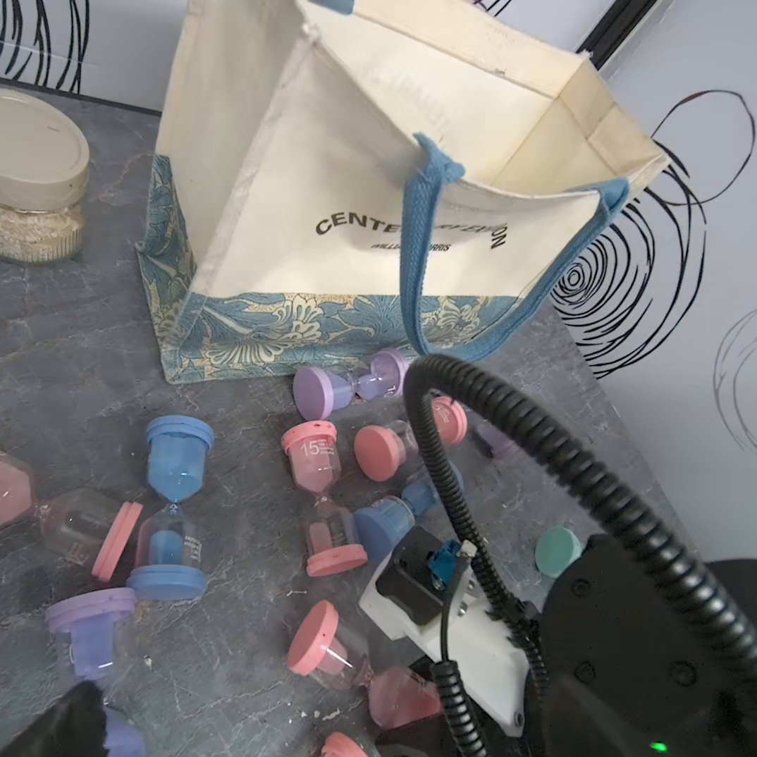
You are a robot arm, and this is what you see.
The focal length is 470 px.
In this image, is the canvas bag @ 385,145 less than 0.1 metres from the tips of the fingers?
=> nope
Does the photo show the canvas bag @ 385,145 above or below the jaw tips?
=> above
